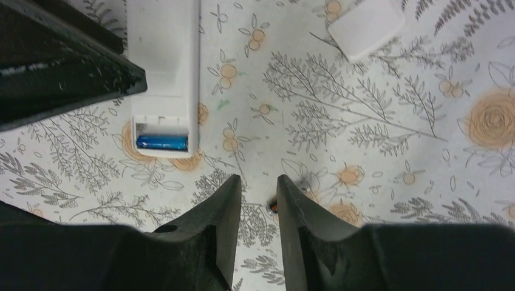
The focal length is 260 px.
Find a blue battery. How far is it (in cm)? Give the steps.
Pixel: (149, 142)
Edge pixels: (136, 141), (187, 143)
Span in the image = √((187 − 136)² + (143 − 141)²) = 51 px
Real span ≈ 4.4 cm
Depth = focal length × real span / span in the image = 260 × 4.4 / 51 = 22.4 cm
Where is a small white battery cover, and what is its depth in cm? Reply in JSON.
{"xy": [369, 25], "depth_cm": 19.4}
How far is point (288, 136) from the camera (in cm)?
22.0
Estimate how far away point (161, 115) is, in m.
0.210
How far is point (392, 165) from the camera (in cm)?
21.5
